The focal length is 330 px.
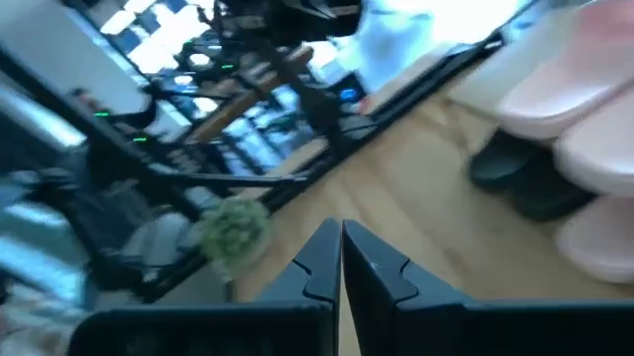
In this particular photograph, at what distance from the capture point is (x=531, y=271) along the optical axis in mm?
380

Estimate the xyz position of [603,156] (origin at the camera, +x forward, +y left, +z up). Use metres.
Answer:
(0.246, -0.218, 0.016)

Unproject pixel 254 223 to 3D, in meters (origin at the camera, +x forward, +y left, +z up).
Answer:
(0.627, 0.120, -0.087)

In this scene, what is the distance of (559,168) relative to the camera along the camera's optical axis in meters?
0.415

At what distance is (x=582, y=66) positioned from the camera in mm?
321

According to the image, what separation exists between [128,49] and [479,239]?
3.623 meters

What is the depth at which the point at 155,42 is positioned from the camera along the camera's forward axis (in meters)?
3.122

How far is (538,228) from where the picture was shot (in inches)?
16.09

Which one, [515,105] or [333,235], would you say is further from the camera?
[515,105]

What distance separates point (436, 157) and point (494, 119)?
0.117 metres

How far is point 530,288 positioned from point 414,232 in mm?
173

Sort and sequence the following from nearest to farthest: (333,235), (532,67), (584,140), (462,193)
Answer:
(333,235) → (584,140) → (462,193) → (532,67)

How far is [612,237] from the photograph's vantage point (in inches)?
14.08

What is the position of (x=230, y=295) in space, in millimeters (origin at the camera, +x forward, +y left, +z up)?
(665, 178, -240)

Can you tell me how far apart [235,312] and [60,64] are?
4203 millimetres

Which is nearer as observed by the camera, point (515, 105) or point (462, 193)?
point (515, 105)

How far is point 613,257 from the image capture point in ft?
1.079

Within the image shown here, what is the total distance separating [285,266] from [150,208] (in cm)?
32.6

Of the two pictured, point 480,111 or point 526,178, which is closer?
point 526,178

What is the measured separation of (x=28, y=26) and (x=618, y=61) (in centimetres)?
436.6

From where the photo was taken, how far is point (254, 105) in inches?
69.15

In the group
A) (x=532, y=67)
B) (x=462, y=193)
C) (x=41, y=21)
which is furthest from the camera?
(x=41, y=21)

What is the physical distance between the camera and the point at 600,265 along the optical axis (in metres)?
0.325
